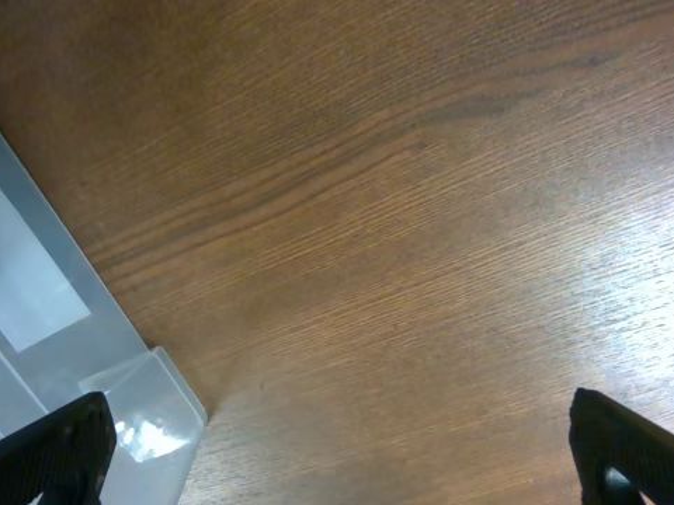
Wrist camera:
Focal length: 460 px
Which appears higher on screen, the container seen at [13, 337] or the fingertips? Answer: The container seen at [13, 337]
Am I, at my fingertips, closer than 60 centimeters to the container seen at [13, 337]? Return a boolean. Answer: True
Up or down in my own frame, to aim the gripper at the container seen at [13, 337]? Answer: Down
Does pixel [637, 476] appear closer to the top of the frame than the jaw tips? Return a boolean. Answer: False
